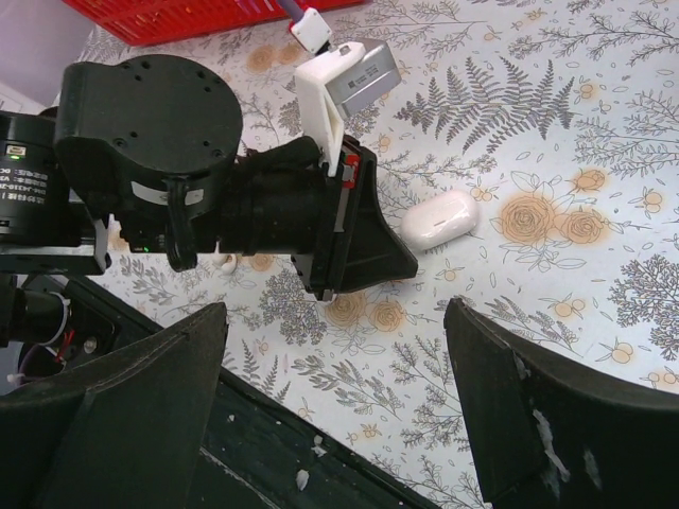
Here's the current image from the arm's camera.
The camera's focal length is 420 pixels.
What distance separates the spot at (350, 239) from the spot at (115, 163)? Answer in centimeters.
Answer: 14.3
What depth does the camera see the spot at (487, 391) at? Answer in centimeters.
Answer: 10.8
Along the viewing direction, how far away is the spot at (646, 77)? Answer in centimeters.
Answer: 33.3
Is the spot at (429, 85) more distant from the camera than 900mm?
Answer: no
